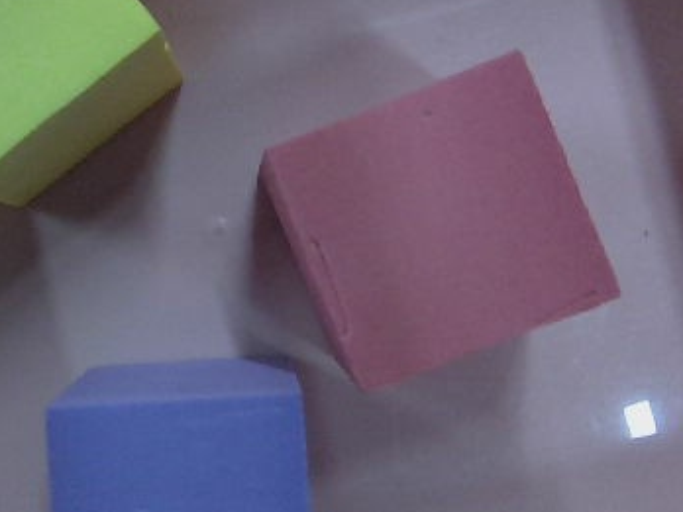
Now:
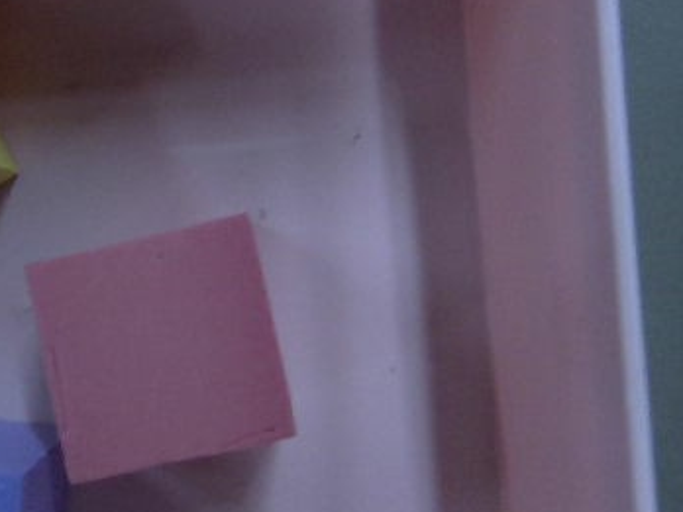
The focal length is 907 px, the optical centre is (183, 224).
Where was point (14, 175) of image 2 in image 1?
[180, 82]
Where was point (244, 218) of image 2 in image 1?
[515, 55]
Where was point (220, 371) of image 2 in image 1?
[520, 235]
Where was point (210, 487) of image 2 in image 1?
[459, 398]
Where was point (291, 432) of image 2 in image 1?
[615, 293]
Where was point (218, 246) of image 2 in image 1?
[495, 90]
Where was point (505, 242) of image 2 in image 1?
out of view
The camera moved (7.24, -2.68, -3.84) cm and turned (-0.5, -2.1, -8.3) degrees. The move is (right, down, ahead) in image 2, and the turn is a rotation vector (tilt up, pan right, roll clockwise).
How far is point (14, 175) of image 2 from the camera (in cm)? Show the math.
In image 1: (180, 82)
Lens distortion: small
Corrected for the turn = (180, 82) rotated by (0.5, 2.1, 8.3) degrees = (234, 77)
Parallax in x = 234 - 14 = 220 px
Pixels from centre = 234 - 183 = 51 px
Depth = (focal length * move right - pixels from centre * move ahead) / parallax = (907 * 7.24 - 51 * (-3.84)) / 220 = (6566.68 - (-195.84)) / 220 = 6762.52 / 220 = 30.7 cm
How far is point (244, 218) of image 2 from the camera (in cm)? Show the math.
In image 1: (515, 55)
Lens distortion: small
Corrected for the turn = (515, 55) rotated by (0.5, 2.1, 8.3) degrees = (576, 97)
Parallax in x = 576 - 244 = 332 px
Pixels from centre = 576 - 183 = 393 px
Depth = (focal length * move right - pixels from centre * move ahead) / parallax = (907 * 7.24 - 393 * (-3.84)) / 332 = (6566.68 - (-1509.12)) / 332 = 8075.8 / 332 = 24.3 cm
